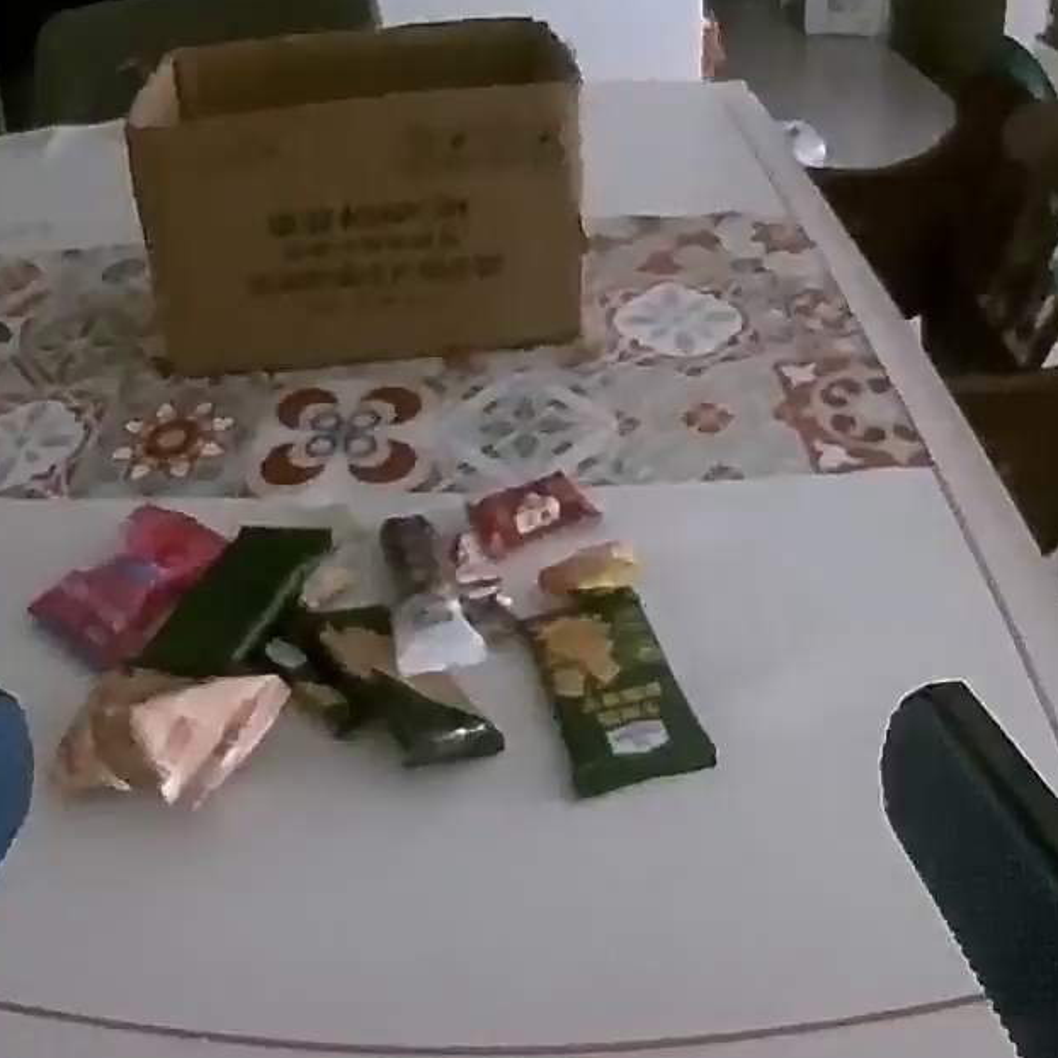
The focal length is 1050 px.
- As a shutter curtain closes across the frame starting from the right, which is hidden last, the pink-red packet at (x=106, y=606) or the small red packet at (x=523, y=514)?
- the pink-red packet
- If you faced the camera, which of your ears, left or right, would be farther from the pink-red packet at (x=106, y=606)?
- left
